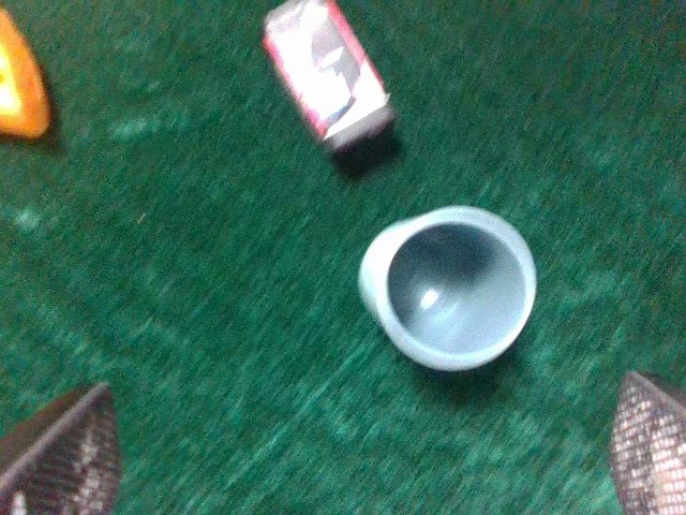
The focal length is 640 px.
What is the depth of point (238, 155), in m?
0.38
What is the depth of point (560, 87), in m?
0.40
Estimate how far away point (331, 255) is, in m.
0.39
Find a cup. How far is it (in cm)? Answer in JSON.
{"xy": [448, 274], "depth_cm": 37.7}
